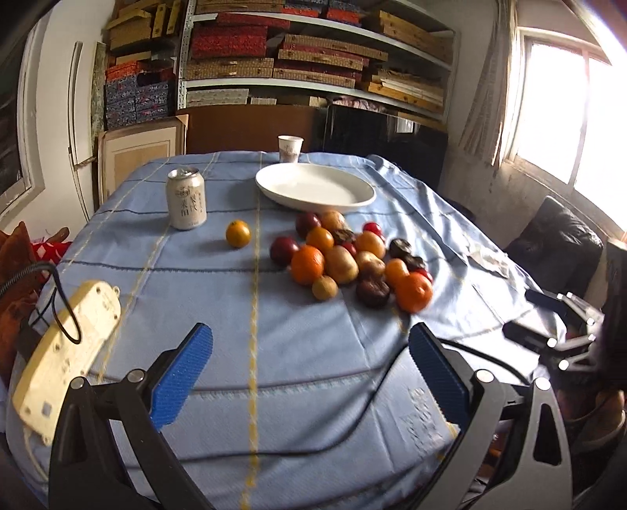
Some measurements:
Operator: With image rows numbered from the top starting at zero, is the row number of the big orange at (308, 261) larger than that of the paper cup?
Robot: yes
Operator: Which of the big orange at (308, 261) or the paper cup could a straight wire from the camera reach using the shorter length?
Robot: the big orange
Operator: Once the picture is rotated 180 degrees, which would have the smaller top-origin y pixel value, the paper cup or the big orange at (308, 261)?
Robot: the big orange
